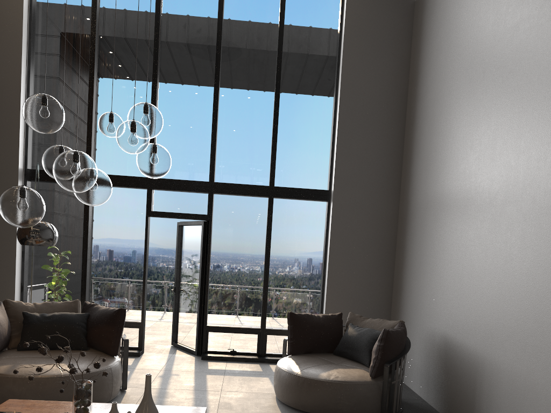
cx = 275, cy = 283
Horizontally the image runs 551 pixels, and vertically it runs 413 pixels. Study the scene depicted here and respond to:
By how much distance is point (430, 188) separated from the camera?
5542mm

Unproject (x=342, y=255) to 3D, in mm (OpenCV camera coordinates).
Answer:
(948, -396, 6667)

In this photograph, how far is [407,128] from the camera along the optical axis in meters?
6.53

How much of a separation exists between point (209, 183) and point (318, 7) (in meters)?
2.95

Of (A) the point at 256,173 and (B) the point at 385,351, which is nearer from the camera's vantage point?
(B) the point at 385,351

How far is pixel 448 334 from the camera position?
4.83 m

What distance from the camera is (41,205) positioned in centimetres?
267

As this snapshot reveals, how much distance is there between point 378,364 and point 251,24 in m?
5.09

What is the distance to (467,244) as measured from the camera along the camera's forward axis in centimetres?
453

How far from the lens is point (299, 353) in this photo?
18.0 feet

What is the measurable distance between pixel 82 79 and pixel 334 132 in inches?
142

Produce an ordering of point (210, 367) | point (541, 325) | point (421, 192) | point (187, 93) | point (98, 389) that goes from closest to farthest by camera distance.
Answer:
point (541, 325)
point (98, 389)
point (421, 192)
point (210, 367)
point (187, 93)

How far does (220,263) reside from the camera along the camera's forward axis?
6.84m

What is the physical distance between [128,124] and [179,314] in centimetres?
503

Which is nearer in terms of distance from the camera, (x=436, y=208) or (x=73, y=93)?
(x=436, y=208)

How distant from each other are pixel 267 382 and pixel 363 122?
149 inches

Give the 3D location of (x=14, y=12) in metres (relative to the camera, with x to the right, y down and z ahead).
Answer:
(-3.44, -3.58, 6.21)

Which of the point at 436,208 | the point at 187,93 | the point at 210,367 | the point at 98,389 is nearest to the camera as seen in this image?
the point at 98,389

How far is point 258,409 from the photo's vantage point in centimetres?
468

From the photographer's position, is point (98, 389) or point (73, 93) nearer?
point (98, 389)

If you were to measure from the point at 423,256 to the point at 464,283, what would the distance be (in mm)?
1157

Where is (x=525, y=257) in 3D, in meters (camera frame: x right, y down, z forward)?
(1.90, -0.20, 3.57)

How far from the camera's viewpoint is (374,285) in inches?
265
